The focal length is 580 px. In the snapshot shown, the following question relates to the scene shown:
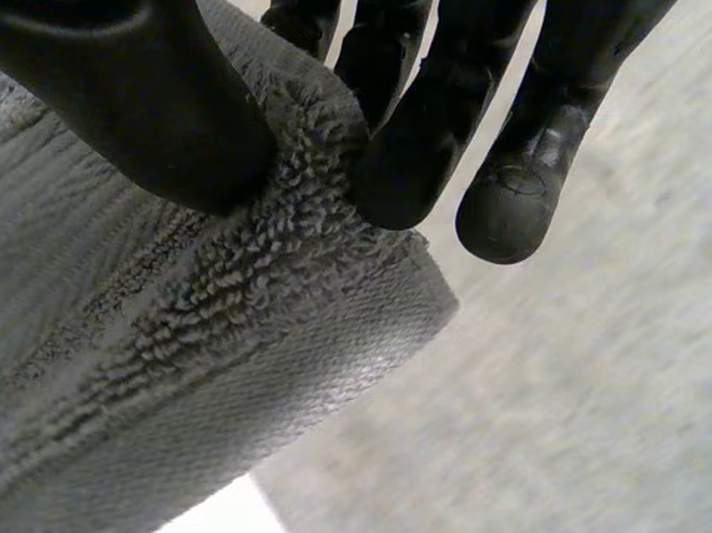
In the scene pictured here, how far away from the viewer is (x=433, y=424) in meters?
0.699

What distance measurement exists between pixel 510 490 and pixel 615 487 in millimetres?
110

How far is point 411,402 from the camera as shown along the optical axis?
706mm

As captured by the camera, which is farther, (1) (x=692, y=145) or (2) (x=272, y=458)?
(2) (x=272, y=458)

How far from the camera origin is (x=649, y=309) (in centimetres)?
63.4

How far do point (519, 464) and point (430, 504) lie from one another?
0.116 m

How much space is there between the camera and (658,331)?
2.076ft

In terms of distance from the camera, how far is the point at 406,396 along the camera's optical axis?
70.7 centimetres

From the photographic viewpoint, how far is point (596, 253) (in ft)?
2.125

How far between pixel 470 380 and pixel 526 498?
0.145 m

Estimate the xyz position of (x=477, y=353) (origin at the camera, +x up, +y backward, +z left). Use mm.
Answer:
(-101, -685, -140)

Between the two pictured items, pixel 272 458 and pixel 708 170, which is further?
pixel 272 458

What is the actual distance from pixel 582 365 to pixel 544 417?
0.237 feet

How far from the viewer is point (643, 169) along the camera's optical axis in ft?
2.078

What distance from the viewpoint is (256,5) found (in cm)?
75.2

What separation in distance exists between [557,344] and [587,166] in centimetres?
19.9

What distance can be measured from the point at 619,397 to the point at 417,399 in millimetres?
220

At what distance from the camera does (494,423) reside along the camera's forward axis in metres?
0.680

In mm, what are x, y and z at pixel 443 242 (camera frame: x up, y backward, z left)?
(28, -697, -103)

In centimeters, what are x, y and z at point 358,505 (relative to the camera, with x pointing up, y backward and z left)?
(-29.6, -72.2, -0.2)
